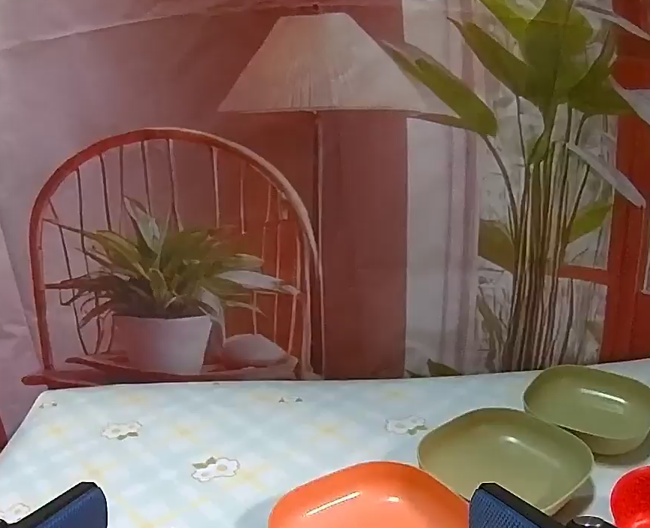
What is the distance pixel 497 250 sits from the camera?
0.667 meters

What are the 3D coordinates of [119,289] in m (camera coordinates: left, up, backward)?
(0.264, -0.028, -0.695)

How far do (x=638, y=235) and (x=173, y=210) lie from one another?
0.583 metres

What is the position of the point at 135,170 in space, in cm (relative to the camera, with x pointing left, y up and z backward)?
(22.2, 11.6, -64.2)

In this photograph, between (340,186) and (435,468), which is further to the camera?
(340,186)

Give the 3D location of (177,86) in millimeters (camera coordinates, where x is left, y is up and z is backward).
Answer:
(162, 205, -605)

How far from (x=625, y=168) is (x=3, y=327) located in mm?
849

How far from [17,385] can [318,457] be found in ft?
1.634

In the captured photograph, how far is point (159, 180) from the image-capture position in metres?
0.647

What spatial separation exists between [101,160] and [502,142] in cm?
47.0

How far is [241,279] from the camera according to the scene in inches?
27.13

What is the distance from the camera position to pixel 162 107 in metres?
0.612

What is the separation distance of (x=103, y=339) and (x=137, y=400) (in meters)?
0.142

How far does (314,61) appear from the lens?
0.596 meters

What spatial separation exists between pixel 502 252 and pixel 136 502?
0.495 metres

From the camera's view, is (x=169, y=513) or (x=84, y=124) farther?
(x=84, y=124)

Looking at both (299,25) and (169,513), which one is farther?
(299,25)

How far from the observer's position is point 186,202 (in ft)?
2.157

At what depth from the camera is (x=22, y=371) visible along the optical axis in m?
0.721

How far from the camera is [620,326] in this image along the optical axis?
685 mm

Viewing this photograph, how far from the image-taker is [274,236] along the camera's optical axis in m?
0.671
